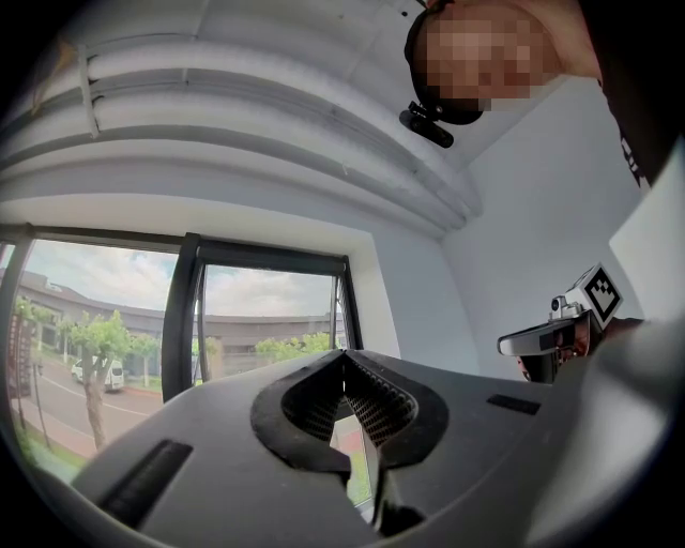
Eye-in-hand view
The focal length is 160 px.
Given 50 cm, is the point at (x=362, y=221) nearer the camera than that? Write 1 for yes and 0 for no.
0
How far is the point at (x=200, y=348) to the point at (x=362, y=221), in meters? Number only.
1.083
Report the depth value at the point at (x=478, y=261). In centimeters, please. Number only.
114.5
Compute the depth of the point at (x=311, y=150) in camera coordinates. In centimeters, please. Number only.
56.7
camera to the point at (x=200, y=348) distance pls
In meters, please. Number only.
0.619
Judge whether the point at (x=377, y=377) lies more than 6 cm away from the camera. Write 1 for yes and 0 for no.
1
